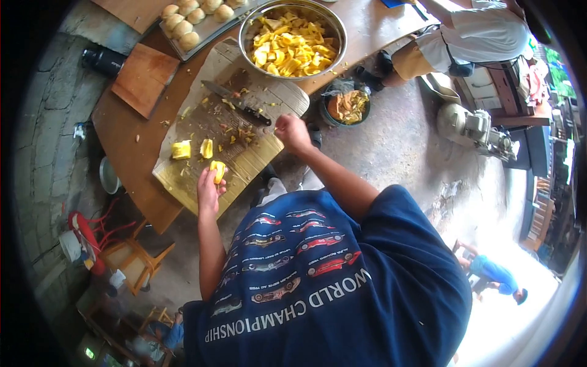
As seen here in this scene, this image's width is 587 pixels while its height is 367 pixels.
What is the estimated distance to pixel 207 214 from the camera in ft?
1.462

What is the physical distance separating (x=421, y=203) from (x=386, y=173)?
70.4 centimetres

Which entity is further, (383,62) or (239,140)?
(383,62)

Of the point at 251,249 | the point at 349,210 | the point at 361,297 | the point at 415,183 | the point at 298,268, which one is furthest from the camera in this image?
the point at 415,183

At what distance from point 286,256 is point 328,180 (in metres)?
0.238

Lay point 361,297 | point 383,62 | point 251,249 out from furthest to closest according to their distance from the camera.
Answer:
point 383,62, point 251,249, point 361,297

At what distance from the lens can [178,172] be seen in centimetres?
61.1

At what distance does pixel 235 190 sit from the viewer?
65.8cm

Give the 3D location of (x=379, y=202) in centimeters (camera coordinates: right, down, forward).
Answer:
(15.4, 3.6, 35.1)

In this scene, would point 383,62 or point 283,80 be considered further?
point 383,62

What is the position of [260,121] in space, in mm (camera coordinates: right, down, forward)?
(-142, -218, 617)

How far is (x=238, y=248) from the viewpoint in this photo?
1.059 ft

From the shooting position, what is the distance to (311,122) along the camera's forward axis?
1.424 metres

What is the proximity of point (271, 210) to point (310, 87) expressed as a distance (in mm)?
459

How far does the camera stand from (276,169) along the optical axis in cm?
146.7

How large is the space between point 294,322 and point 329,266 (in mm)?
85

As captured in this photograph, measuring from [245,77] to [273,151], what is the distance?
296 mm

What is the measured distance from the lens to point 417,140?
1.595 m

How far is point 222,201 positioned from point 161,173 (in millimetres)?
283

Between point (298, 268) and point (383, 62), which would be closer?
point (298, 268)

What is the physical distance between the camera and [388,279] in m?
0.177

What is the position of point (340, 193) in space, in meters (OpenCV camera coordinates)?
(0.094, 0.022, 0.453)

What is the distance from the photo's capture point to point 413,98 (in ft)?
4.846
